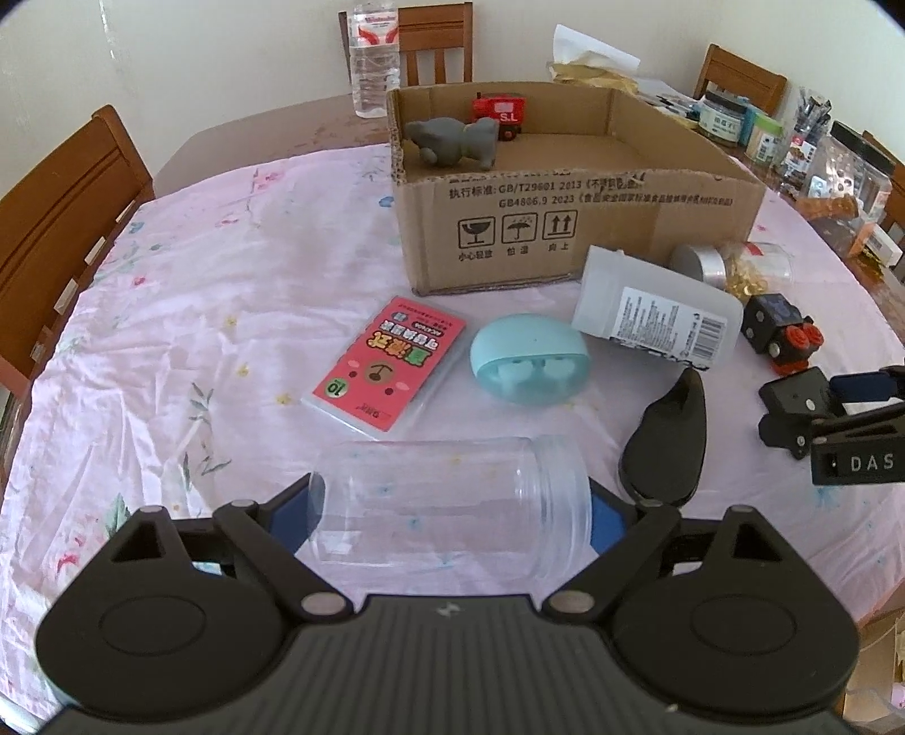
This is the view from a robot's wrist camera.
To bring the white bottle to the grey toy animal, should the robot move it toward the left or the right side of the image?
Answer: left
How far should the teal egg-shaped case near (x=529, y=359) move left/right, up/down and forward/back, in the camera's frame, to reach where the grey toy animal near (x=453, y=142) is? Give it in inches.
Answer: left by 1.3 / up by 7.1 / forward by 4.2
Which way must the pink card pack move to reach the white bottle, left or right?
Answer: right
The teal egg-shaped case near (x=529, y=359) wider than 0.99 inches?
Answer: Yes.
The pink card pack: which way does the cardboard box near (x=566, y=227) have to move to get there, right or left?
Answer: left
Relative to the camera, is the white bottle closer or farther than the grey toy animal?
Answer: closer
